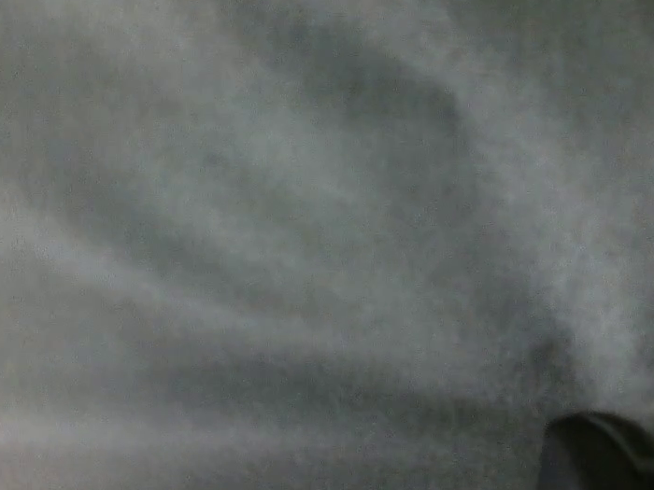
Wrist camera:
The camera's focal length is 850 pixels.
how far between pixel (568, 455) and pixel (402, 219)
(Unit: centimetres) Round it. 4 centimetres
how far between pixel (263, 345) and pixel (392, 214)
(Unit: centimetres) Round it. 3 centimetres
how far between pixel (330, 415) and pixel (565, 474)
(Unit: centimetres) Round it. 5 centimetres
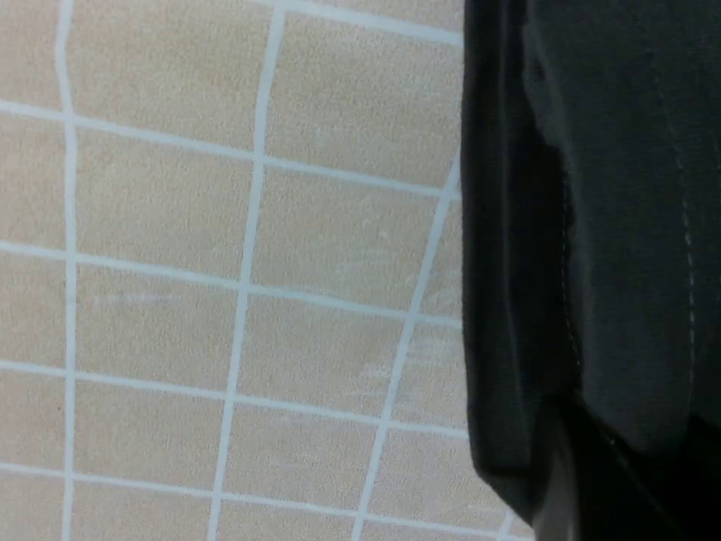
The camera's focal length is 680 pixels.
how far between pixel (157, 488) and pixel (191, 376)
(Unit: centimetres) Round it. 5 centimetres
how far between pixel (46, 473) and pixel (503, 518)
(Unit: centimetres) Round it. 15 centimetres
how far between pixel (152, 489) and pixel (18, 145)
(Unit: centimetres) Round it. 11 centimetres
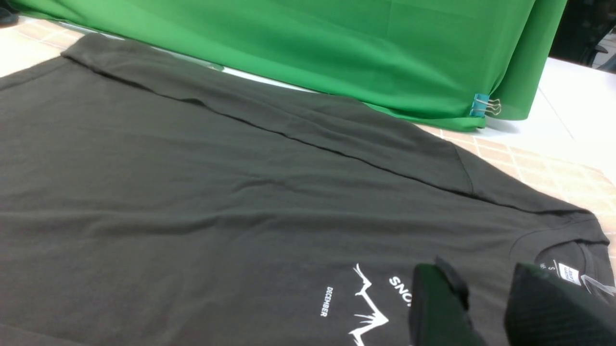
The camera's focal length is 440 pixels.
how far between pixel (440, 51) and pixel (74, 257)
(Unit: centimetres) Round it. 48 centimetres
how far between pixel (42, 159) and pixel (140, 18)
(Unit: centimetres) Round it. 33 centimetres
how far between pixel (279, 227) and pixel (498, 218)
(Unit: centimetres) Round it. 23 centimetres
